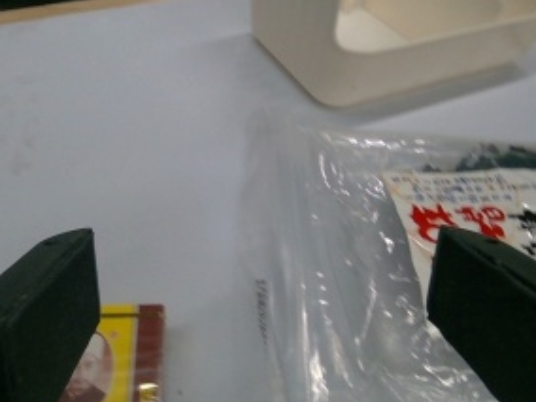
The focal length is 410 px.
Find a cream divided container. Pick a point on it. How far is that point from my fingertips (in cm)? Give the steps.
Where the fingertips would meet: at (258, 248), depth ≈ 11.2 cm
Cream divided container: at (361, 57), depth ≈ 25.1 cm
Forward = object depth - fingertip depth = 25.1 - 11.2 = 13.9 cm
Right of the fingertips ≈ 7.7 cm
Down from the fingertips ≈ -10.9 cm
Distance = √(forward² + right² + down²) = √(13.9² + 7.7² + (-10.9)²) = 19.3 cm
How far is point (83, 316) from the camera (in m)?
0.086
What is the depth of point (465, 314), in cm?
8.5
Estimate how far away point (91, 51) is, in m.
0.324
